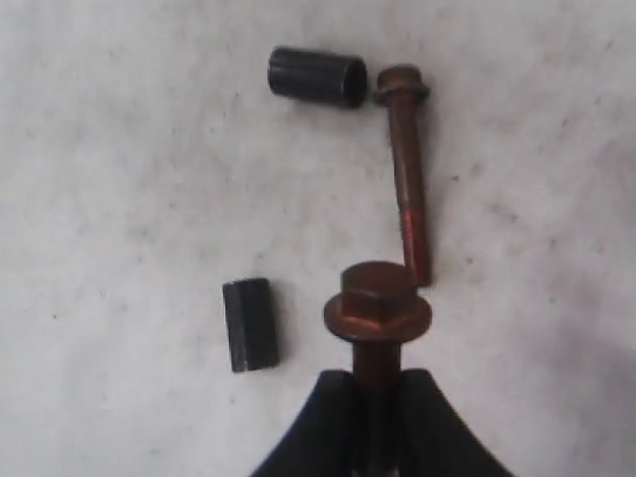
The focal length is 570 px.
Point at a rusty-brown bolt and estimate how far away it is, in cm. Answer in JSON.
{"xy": [400, 92], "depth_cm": 19.7}
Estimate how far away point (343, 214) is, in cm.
22.1
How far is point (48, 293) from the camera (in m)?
0.28
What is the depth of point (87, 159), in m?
0.27
